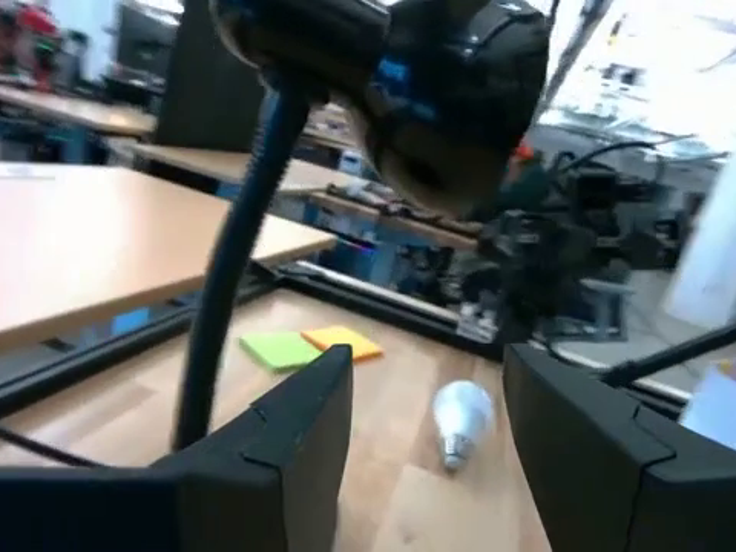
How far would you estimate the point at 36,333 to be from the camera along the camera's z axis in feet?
1.725

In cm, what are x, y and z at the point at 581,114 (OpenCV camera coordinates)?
(218.5, -165.3, 496.8)

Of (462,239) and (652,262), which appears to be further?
(462,239)

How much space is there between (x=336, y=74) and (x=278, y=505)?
0.228m

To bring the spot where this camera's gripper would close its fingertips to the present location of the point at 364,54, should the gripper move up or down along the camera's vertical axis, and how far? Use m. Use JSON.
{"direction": "up", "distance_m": 0.128}

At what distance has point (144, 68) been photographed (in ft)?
11.985

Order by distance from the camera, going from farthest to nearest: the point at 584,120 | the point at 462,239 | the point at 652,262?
the point at 584,120, the point at 462,239, the point at 652,262

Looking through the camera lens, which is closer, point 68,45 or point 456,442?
point 456,442

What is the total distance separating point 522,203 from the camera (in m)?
0.573

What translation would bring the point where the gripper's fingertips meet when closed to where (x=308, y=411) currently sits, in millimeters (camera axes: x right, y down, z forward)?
(-24, 0, -36)

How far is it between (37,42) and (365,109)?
379.4 cm

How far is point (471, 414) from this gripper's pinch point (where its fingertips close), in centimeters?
36.4

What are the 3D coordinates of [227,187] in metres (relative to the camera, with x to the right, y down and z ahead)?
(-0.629, -0.396, 2.262)

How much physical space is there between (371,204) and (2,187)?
1.480 metres

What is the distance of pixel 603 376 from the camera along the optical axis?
26.79 inches

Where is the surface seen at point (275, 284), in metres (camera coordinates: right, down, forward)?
(-0.139, 0.013, 0.755)

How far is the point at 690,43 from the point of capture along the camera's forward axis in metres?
4.557

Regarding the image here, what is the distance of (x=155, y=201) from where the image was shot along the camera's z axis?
1.204 meters

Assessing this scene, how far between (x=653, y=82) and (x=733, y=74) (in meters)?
0.658

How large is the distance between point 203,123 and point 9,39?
5.113ft

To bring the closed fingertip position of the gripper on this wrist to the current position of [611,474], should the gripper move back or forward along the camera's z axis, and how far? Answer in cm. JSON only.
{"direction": "back", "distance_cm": 4.5}

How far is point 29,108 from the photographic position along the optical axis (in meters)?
2.329

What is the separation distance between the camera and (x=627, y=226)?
53.0 cm

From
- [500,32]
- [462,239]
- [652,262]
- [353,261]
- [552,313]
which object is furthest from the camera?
[353,261]

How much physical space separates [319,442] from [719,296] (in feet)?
15.814

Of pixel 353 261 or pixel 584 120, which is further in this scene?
pixel 584 120

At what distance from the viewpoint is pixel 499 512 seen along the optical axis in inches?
15.47
